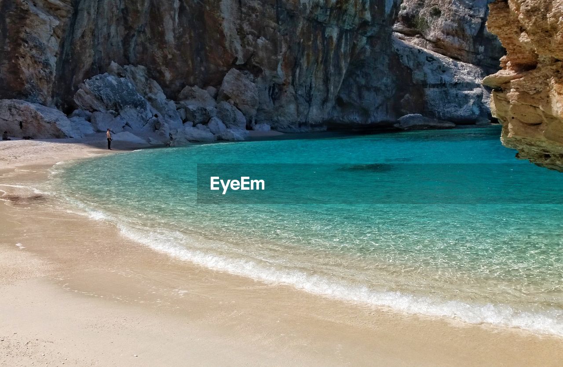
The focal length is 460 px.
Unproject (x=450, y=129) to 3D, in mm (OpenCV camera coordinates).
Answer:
(17760, -5681, 48500)

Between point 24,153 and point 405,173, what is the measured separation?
55.9ft

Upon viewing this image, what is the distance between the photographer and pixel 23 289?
5.57m

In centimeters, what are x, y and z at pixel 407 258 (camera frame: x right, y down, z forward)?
(192, 114, 704)

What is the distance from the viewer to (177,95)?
41.2 m

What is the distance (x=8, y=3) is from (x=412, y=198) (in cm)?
2714

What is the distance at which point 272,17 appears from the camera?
43562 mm

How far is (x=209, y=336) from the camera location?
4473 millimetres

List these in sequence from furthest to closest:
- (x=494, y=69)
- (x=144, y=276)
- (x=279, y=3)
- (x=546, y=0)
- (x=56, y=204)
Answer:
(x=494, y=69) → (x=279, y=3) → (x=56, y=204) → (x=144, y=276) → (x=546, y=0)

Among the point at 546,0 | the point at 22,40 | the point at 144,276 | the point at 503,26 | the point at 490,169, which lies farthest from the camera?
the point at 22,40

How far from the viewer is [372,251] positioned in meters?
7.39

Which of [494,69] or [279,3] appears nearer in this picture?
[279,3]

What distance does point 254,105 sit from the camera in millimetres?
43375

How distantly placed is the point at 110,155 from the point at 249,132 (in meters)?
18.4

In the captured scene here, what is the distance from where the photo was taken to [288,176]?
16547 mm

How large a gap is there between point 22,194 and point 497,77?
11.9 m

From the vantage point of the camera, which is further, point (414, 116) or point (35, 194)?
point (414, 116)

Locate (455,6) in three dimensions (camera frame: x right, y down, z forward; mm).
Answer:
(20046, -20426, 53219)

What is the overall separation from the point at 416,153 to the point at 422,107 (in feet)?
97.2

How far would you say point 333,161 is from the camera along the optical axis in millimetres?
22266

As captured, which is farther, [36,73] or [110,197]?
[36,73]

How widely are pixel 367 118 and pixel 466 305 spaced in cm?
5065

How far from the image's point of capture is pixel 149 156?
2330 centimetres
